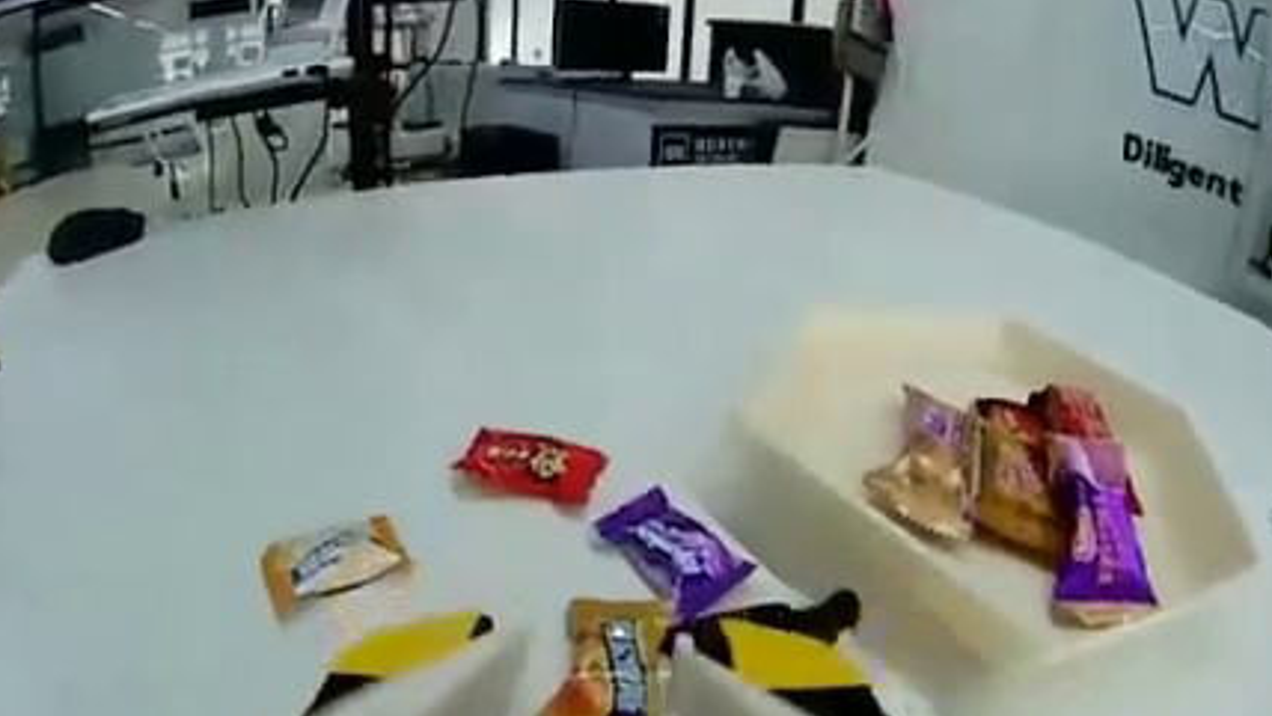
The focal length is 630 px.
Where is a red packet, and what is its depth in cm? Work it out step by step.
Pixel: (530, 461)
Edges: (461, 455), (599, 479)
Apparent size = sqrt((599 - 461)^2 + (479 - 455)^2) = 140 px
Physical size: about 4.6 cm
Depth = focal length * physical size / apparent size = 630 * 4.6 / 140 = 20.7 cm
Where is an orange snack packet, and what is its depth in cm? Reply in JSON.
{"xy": [607, 675], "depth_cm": 12.7}
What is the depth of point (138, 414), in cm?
21.4
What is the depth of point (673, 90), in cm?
220.7
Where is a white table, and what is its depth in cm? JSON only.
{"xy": [200, 450], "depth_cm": 20.0}
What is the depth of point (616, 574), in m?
0.168
